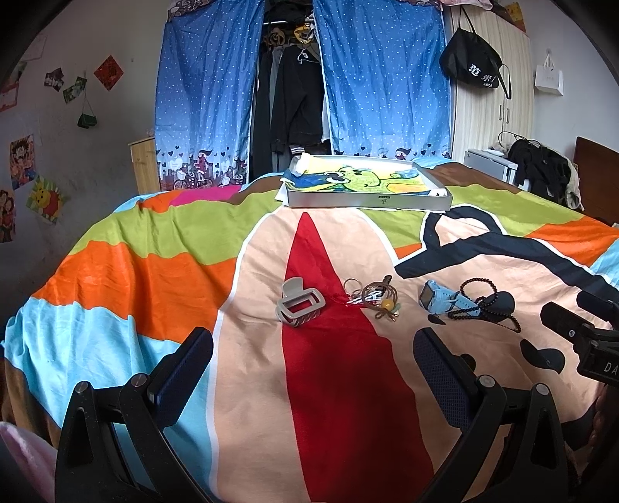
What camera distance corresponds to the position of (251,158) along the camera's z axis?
3.692ft

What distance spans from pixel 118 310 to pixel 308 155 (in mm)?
557

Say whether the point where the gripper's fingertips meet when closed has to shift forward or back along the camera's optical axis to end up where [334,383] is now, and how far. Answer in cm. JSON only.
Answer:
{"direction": "forward", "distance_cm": 7.7}

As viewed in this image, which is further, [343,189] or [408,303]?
[343,189]

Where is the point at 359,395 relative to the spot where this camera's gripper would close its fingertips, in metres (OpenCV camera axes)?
(0.046, 0.091, 0.062)

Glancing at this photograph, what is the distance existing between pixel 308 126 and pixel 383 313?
1.10m

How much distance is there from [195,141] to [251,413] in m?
1.31

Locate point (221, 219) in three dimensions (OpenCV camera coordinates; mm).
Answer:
(-178, -82, 449)

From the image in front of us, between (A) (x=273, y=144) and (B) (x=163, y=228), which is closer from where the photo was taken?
(B) (x=163, y=228)

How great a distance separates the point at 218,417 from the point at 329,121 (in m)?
1.18

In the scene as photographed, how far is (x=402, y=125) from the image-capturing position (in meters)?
0.97

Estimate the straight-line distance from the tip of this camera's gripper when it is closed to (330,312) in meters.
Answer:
0.20

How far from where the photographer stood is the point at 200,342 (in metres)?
0.09

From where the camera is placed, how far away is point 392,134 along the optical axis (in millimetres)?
1014

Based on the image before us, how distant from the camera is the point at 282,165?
1.21 metres

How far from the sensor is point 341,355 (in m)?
0.24

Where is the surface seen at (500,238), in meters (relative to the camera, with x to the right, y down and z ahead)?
(0.398, -0.045, 0.379)

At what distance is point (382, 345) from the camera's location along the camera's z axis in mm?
243

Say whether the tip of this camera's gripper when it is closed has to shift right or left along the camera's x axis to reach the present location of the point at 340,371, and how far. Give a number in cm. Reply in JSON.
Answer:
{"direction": "right", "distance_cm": 3.0}

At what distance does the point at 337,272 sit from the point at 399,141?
3.157ft

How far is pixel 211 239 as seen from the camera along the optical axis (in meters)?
0.42

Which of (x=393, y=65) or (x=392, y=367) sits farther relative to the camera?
(x=393, y=65)

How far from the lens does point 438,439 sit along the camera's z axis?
0.460ft

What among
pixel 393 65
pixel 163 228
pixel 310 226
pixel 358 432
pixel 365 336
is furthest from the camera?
pixel 393 65

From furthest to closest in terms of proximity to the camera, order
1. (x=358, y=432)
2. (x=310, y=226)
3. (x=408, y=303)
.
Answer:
(x=310, y=226) > (x=408, y=303) > (x=358, y=432)

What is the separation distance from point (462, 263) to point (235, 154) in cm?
110.4

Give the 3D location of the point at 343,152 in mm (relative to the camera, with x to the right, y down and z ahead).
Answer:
(161, -527, 1066)
